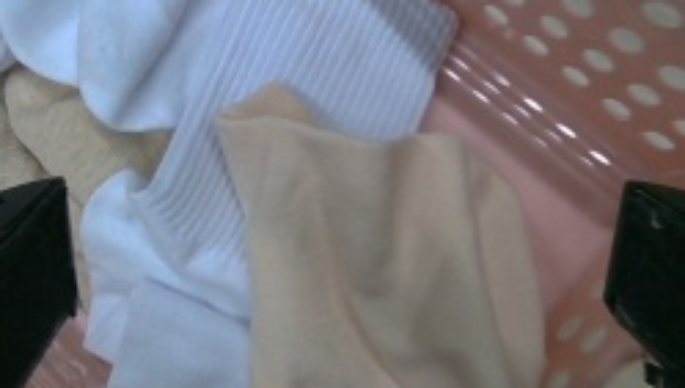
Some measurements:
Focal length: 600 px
(1) What depth would a depth sensor at the camera report for the beige sock at column 381, row 254? Measure in mm. Roughly is fine. Number only.
Solution: 163
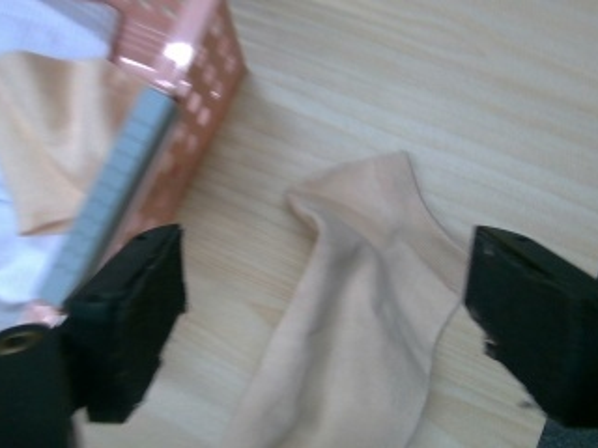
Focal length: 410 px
(2) What depth would a depth sensor at the camera report for the peach sock at column 361, row 299? Measure in mm. Roughly is fine. Number only.
Solution: 193
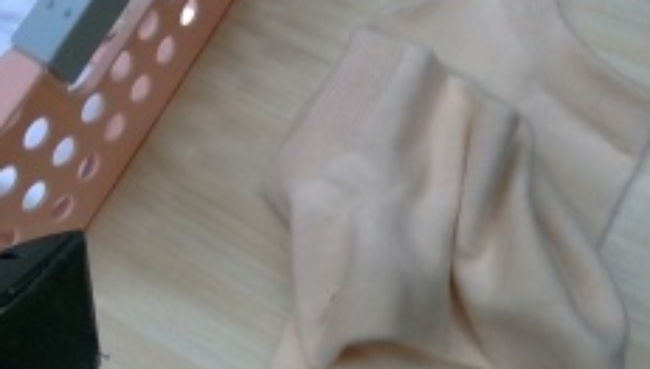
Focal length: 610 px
(3) What depth would a depth sensor at the camera report for the point at column 263, row 302? Measure in mm. Roughly is fine. Number only.
Solution: 198
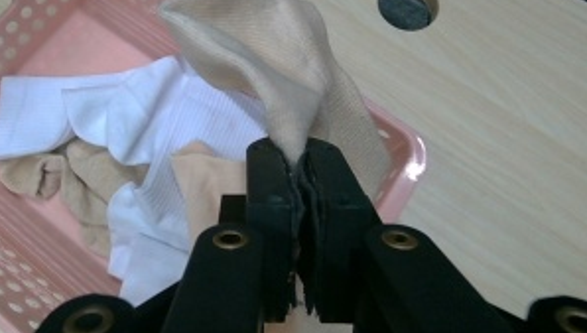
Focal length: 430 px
(4) What depth would a depth sensor at the camera report for the point at column 192, row 233? Measure in mm. Roughly is fine. Number only.
Solution: 269
